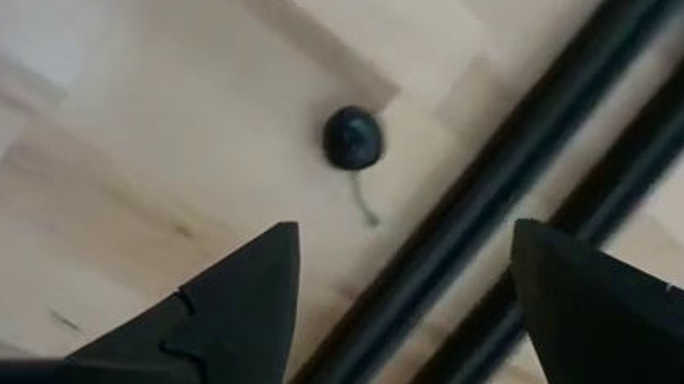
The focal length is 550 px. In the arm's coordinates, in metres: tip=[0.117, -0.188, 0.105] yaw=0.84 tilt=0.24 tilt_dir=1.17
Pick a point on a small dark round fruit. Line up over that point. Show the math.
Small dark round fruit: pixel (354, 137)
Where the gripper would land: (332, 130)
Offset right in the picture ≈ 0.008 m
Offset up in the picture ≈ -0.002 m
Picture right, in the arm's axes = (cos(yaw), sin(yaw)) = (cos(0.84), sin(0.84)) = (0.667, 0.745)
Picture up, in the arm's axes = (-sin(yaw), cos(yaw)) = (-0.745, 0.667)
Move = offset right · picture right + offset up · picture up = 0.008 · (0.667, 0.745) + (-0.002) · (-0.745, 0.667) = (0.007, 0.005) m
Goal = tip + move = (0.117, -0.188) + (0.007, 0.005) = (0.124, -0.183) m
Distance to move = √(0.007² + 0.005²) = 0.009 m
Already lined up (within 0.02 m)? 0.009 < 0.02, so yes
